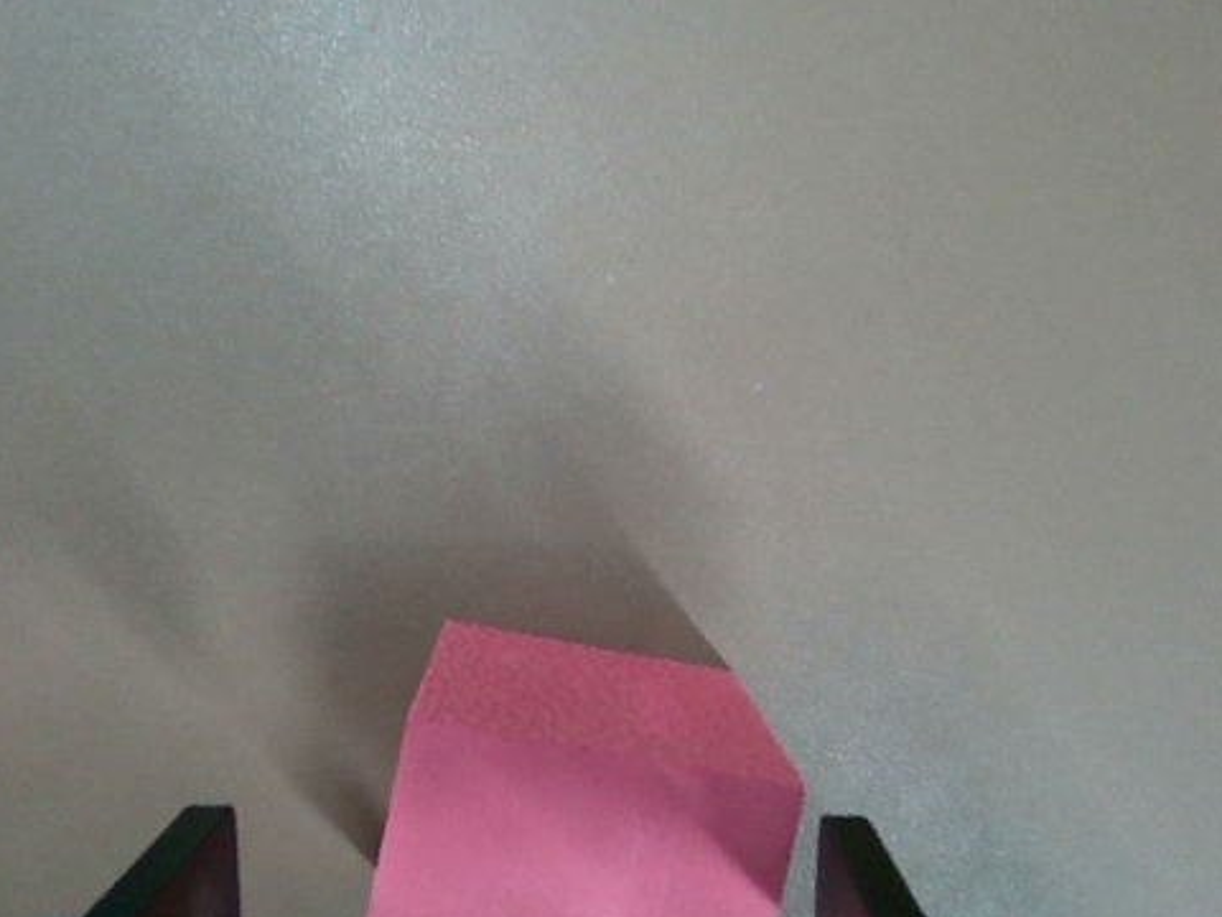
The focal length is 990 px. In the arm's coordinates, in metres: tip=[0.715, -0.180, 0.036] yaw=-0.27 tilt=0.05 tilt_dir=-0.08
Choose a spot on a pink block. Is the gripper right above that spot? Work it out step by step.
Pink block: pixel (596, 806)
Where the gripper would land: (528, 865)
Gap right in the image ≈ 0.011 m
Gap up in the image ≈ 0.017 m
Image right, in the arm's axes = (cos(yaw), sin(yaw)) = (cos(-0.27), sin(-0.27)) = (0.964, -0.267)
Image up, in the arm's axes = (-sin(yaw), cos(yaw)) = (0.267, 0.964)
Move = gap right * image right + gap up * image up = 0.011 * (0.964, -0.267) + 0.017 * (0.267, 0.964) = (0.015, 0.013) m
Target = tip + move = (0.715, -0.180) + (0.015, 0.013) = (0.730, -0.167) m
Distance to move = sqrt(0.015^2 + 0.013^2) = 0.01985 m
Lined up (within 0.02 m)? 0.01985 < 0.02, so yes
